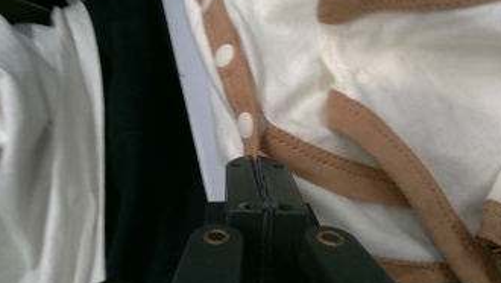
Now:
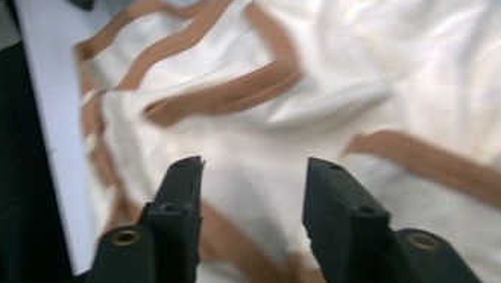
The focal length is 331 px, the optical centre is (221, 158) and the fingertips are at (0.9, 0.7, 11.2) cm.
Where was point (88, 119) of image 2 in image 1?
[218, 26]
